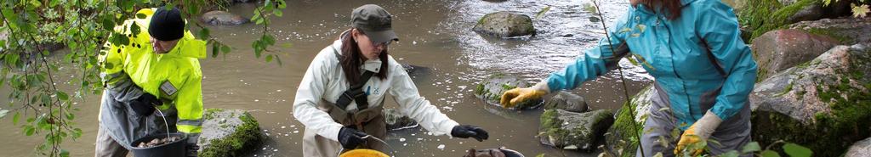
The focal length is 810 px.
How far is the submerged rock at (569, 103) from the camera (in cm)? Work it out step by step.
Edges: (544, 103), (589, 108)
Physical span ≈ 39.7 cm
Apparent span = √((589 − 544)² + (108 − 103)²) = 45 px
Depth = focal length × physical span ÷ apparent span = 810 × 39.7 ÷ 45 = 714.6 cm
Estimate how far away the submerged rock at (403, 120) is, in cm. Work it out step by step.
Edges: (385, 123), (418, 124)
Physical span ≈ 27.0 cm
Apparent span = √((418 − 385)² + (124 − 123)²) = 33 px
Depth = focal length × physical span ÷ apparent span = 810 × 27.0 ÷ 33 = 662.7 cm
